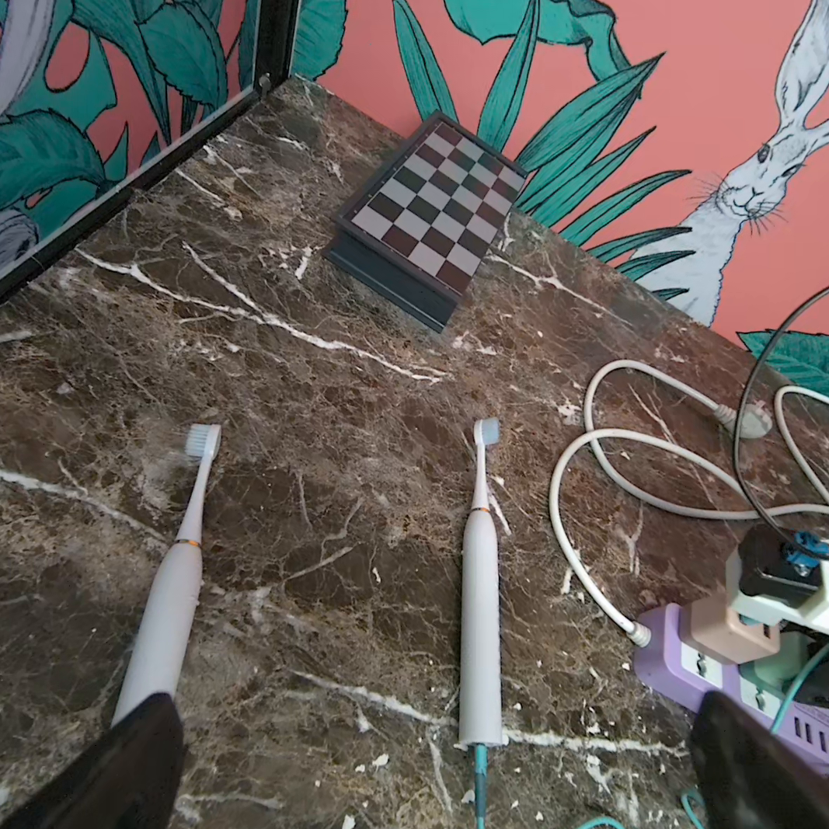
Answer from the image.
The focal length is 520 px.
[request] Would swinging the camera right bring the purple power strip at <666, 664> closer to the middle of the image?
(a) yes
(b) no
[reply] a
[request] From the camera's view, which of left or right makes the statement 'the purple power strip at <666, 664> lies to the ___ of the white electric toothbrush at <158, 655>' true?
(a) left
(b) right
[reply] b
